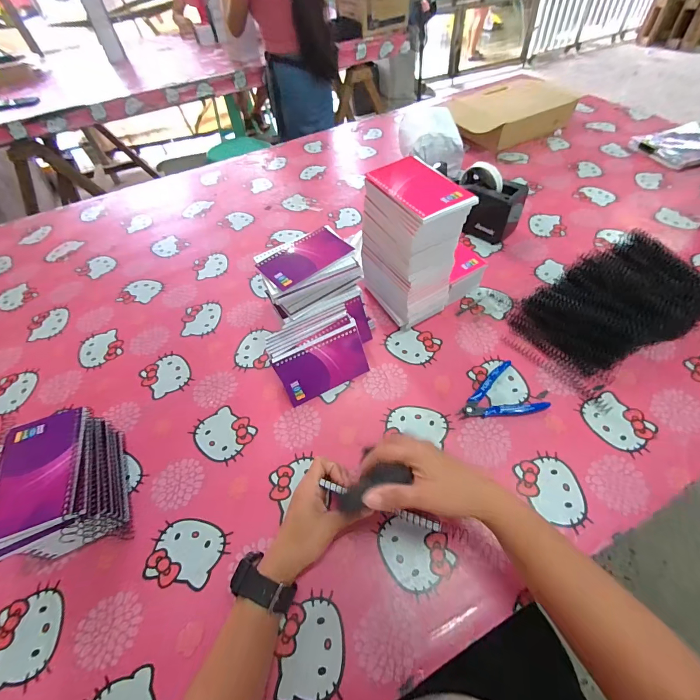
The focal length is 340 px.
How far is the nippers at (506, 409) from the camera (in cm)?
48.8
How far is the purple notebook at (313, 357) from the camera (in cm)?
50.9
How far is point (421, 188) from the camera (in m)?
0.442
